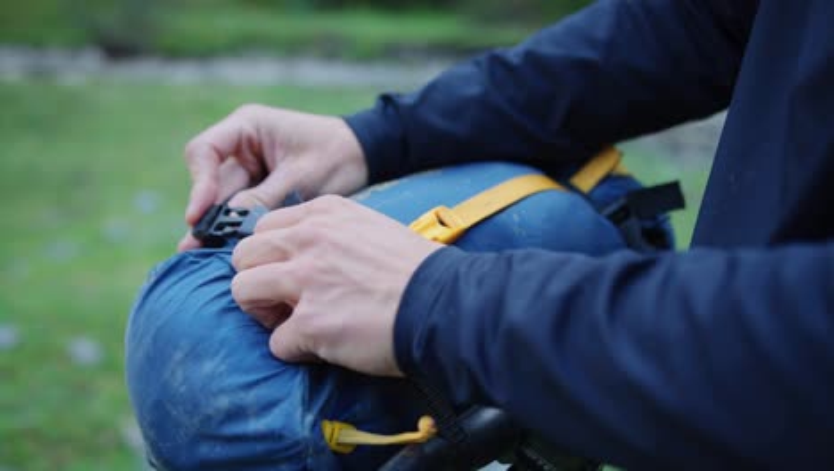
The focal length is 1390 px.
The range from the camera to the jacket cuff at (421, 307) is 864 mm.
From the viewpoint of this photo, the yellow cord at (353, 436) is 931 mm away.
